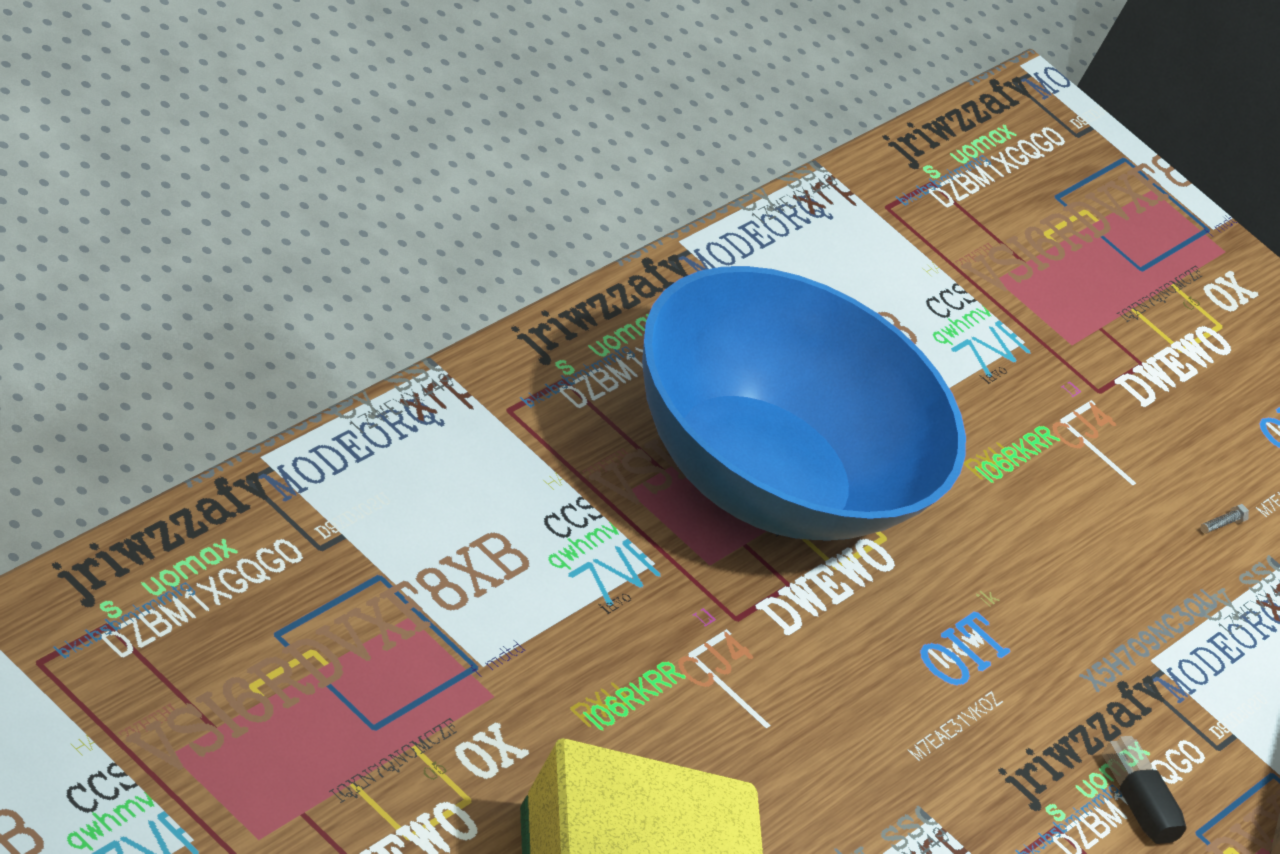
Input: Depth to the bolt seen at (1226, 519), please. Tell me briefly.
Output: In camera coordinates, the bolt seen at (1226, 519) has a depth of 1.68 meters.
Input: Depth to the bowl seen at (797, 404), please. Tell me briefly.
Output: In camera coordinates, the bowl seen at (797, 404) has a depth of 1.63 meters.
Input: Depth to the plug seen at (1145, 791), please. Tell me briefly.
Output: In camera coordinates, the plug seen at (1145, 791) has a depth of 1.55 meters.
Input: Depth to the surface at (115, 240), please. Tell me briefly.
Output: In camera coordinates, the surface at (115, 240) has a depth of 2.53 meters.
